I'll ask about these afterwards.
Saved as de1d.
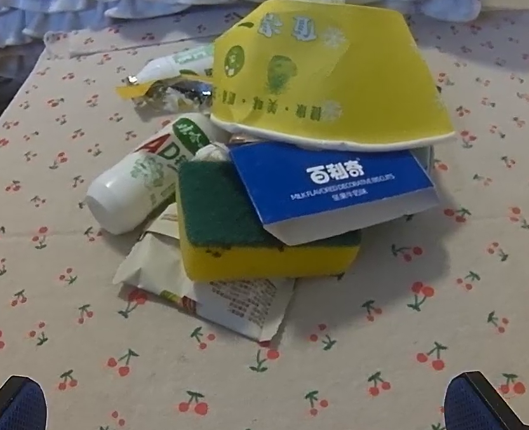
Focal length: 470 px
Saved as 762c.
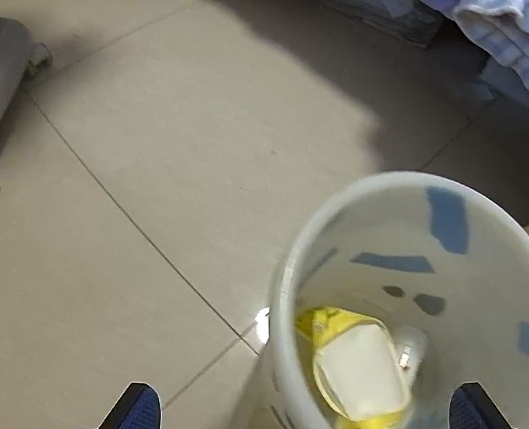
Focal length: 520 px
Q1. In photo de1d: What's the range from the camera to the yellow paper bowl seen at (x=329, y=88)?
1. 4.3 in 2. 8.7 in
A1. 2

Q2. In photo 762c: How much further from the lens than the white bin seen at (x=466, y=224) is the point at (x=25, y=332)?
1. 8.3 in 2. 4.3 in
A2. 1

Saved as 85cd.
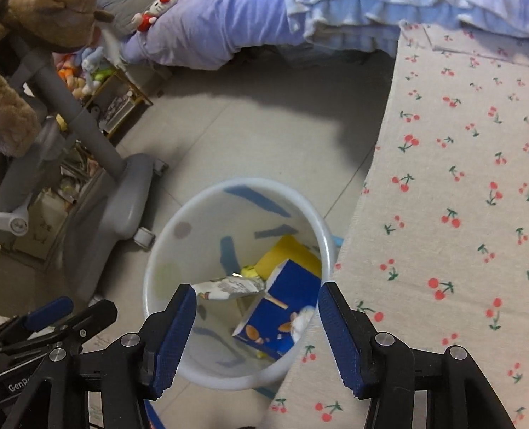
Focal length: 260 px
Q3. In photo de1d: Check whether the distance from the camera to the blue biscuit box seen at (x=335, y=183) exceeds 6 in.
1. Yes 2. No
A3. 1

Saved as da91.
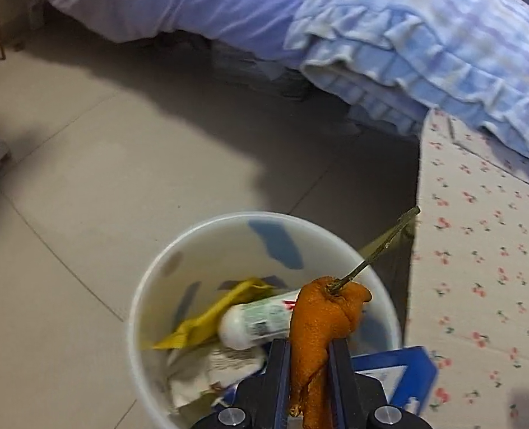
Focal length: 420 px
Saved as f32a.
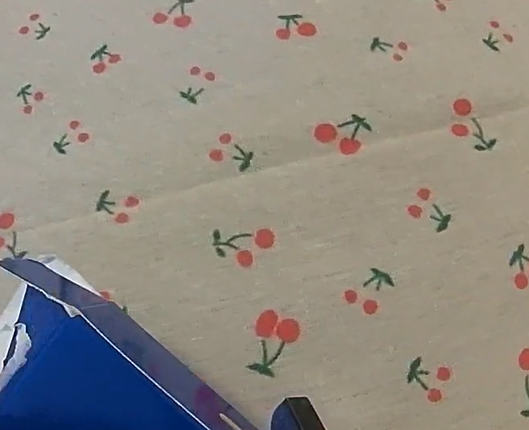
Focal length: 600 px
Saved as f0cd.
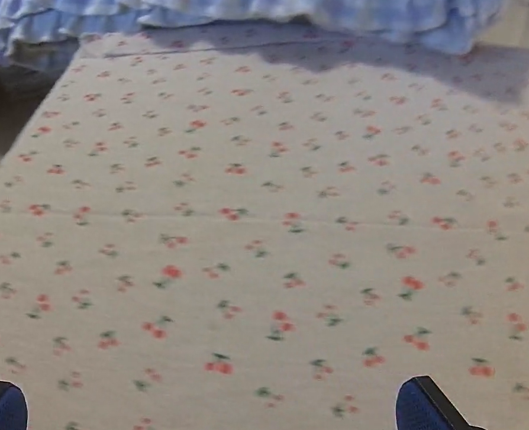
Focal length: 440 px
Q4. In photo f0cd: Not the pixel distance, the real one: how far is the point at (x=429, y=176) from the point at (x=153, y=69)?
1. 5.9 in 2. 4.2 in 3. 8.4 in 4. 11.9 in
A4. 4

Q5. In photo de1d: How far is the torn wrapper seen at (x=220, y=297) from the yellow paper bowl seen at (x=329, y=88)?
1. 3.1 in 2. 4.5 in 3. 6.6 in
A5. 2

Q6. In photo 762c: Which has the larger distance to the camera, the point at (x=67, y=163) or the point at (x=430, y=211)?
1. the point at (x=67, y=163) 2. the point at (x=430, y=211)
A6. 1

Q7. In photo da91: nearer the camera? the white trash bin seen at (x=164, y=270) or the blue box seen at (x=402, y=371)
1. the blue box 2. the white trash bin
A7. 1

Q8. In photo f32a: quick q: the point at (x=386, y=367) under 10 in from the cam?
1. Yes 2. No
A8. 1

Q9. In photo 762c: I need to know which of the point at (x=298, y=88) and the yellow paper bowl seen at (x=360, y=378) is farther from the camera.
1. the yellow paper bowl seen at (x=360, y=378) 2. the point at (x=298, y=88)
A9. 2

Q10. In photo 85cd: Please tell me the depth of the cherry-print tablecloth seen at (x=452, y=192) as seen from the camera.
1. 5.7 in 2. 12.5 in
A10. 1

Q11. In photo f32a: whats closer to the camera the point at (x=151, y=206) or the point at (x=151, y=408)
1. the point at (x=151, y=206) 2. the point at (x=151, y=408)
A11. 2

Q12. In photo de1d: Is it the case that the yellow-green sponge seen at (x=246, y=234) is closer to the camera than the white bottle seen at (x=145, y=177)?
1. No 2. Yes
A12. 2

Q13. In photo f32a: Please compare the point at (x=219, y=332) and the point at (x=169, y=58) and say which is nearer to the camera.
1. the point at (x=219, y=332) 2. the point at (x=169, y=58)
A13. 1

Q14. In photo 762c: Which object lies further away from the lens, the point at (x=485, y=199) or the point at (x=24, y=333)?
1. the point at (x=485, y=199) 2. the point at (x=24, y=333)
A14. 2

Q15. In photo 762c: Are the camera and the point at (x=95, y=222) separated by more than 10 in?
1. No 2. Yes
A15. 2

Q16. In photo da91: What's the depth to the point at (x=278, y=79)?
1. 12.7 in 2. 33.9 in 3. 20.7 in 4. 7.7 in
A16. 2

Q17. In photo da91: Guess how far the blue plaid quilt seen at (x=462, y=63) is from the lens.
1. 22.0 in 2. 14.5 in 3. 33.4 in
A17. 2

